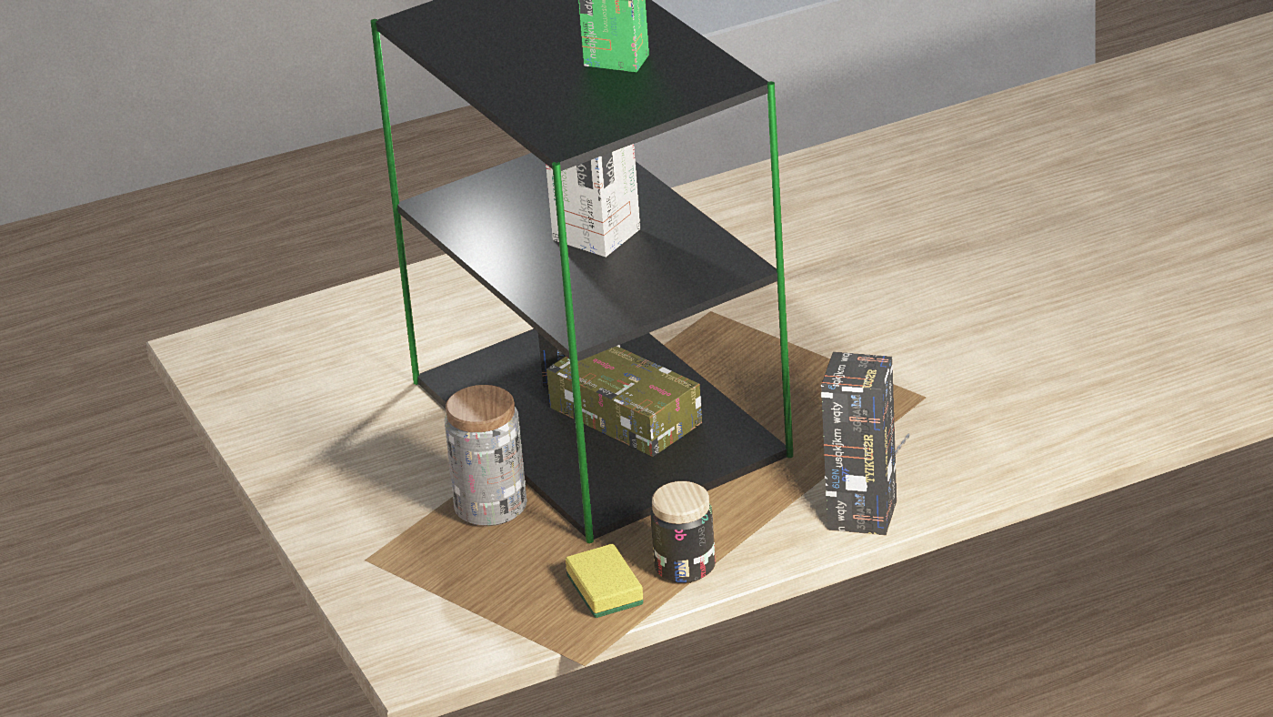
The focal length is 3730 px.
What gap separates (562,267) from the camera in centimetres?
402.7

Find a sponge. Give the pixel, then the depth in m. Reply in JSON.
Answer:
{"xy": [604, 580], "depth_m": 4.129}

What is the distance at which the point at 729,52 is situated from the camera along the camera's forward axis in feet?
17.81

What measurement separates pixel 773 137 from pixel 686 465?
0.44 m

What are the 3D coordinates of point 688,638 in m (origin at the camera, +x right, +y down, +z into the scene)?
(0.076, 0.409, 5.455)

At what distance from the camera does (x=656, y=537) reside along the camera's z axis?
413.5 centimetres

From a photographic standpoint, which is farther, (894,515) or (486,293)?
(486,293)

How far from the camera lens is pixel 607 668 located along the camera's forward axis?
5.41 m

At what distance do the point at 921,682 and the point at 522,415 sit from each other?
1.12 meters

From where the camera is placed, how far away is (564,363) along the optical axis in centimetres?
441.6

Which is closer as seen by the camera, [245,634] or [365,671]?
[365,671]

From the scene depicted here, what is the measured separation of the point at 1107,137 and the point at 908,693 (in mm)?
903

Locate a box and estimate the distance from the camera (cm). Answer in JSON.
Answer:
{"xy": [859, 442], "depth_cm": 414.4}

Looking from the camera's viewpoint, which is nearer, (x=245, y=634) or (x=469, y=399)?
(x=469, y=399)

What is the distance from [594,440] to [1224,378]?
29.59 inches

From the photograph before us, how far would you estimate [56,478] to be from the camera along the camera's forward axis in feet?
19.36

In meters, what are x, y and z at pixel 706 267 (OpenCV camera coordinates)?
(0.080, -0.102, 4.223)

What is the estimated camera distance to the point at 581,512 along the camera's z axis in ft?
13.98

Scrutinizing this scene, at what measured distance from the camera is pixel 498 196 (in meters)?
4.38
